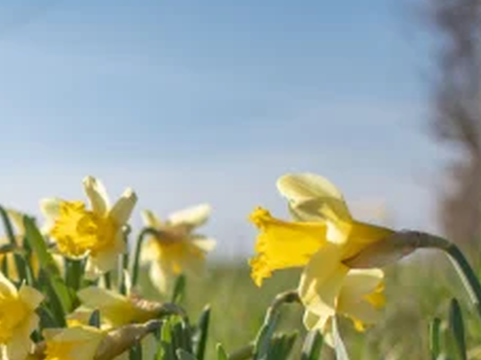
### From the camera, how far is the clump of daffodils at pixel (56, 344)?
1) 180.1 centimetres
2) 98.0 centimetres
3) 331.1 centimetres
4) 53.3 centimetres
4

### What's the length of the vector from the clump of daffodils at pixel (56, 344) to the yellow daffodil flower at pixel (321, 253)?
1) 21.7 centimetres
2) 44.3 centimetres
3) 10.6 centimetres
3

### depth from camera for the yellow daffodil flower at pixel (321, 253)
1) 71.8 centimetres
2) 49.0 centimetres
2

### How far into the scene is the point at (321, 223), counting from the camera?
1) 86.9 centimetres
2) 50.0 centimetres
2

